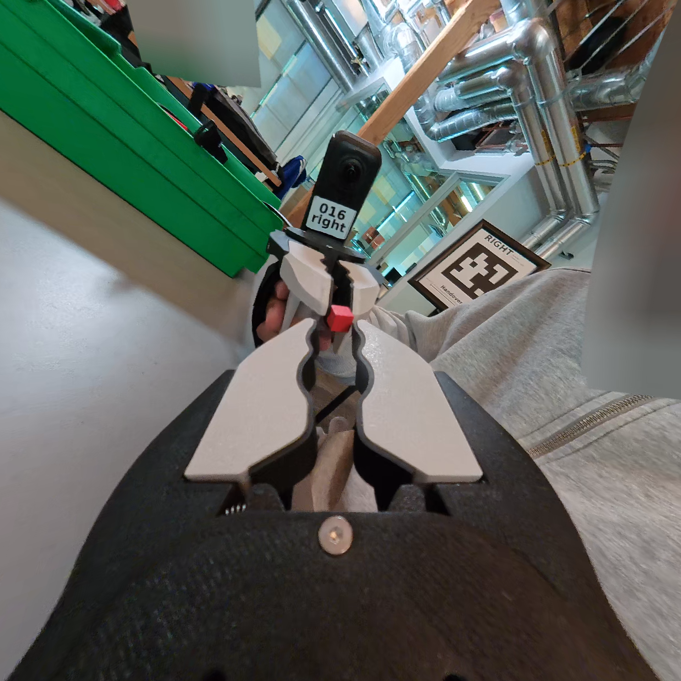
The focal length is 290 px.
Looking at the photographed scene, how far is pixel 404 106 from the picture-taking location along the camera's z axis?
2414 mm

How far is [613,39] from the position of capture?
7.098ft

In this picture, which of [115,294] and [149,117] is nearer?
[115,294]

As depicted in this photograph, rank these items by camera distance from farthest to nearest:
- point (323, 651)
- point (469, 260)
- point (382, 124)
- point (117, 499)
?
point (382, 124), point (469, 260), point (117, 499), point (323, 651)

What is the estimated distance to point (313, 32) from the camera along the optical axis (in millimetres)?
4745

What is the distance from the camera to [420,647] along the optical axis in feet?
0.127

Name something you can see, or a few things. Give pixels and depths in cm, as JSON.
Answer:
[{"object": "small red cube", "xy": [339, 317], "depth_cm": 14.2}, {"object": "framed marker board", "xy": [479, 269], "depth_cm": 85.2}]

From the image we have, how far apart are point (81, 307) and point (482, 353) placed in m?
0.335

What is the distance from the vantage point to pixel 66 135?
275 mm

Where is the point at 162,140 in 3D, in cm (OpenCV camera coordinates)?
(-17.6, -19.9, 28.3)

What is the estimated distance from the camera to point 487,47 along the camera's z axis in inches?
80.92

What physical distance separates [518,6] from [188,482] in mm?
3154

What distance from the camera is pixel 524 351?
277mm

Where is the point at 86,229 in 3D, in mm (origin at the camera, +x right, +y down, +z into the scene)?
(-209, -91, 235)

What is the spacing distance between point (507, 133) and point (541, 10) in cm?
129.7

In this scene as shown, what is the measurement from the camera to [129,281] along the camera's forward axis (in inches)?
9.00

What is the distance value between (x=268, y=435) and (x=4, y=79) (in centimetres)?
41.1

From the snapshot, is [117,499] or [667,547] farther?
[667,547]
